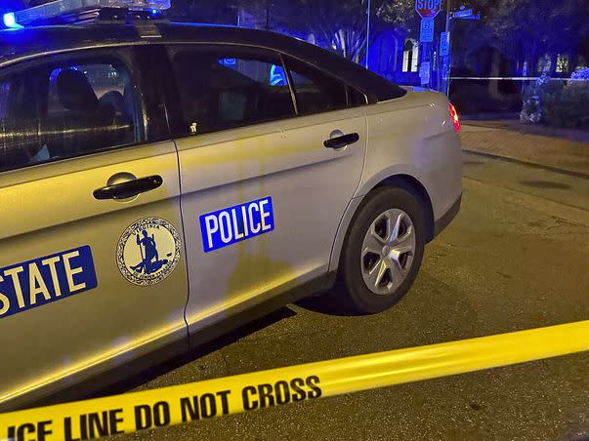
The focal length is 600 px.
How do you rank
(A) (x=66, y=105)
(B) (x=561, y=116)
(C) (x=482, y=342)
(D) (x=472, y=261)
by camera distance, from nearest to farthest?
(C) (x=482, y=342) → (A) (x=66, y=105) → (D) (x=472, y=261) → (B) (x=561, y=116)

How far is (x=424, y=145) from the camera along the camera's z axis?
385 centimetres

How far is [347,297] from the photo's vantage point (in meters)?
3.65

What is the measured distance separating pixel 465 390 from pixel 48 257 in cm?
209

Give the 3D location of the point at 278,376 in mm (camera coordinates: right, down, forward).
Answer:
(-51, 503, 1936)

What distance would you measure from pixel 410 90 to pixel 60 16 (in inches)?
93.1

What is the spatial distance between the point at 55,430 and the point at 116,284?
2.69 ft

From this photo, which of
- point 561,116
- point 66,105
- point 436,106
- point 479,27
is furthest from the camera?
point 479,27

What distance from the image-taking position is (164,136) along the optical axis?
104 inches

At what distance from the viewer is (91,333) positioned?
2.40 meters

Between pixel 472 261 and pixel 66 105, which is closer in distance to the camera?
pixel 66 105

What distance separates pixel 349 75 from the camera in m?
3.58

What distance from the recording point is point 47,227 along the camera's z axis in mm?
2205

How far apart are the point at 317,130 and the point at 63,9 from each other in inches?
57.4

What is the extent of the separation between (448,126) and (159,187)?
2339 mm

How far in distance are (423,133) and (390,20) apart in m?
27.5

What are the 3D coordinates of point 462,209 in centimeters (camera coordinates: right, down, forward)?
(187, -12, 668)

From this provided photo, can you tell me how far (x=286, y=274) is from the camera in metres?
3.20

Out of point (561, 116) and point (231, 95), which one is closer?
point (231, 95)

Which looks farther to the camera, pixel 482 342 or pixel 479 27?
pixel 479 27

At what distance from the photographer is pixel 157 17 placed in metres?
3.30

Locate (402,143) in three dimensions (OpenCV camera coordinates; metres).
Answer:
(0.66, -0.47, 3.68)

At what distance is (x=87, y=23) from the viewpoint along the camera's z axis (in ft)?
9.10
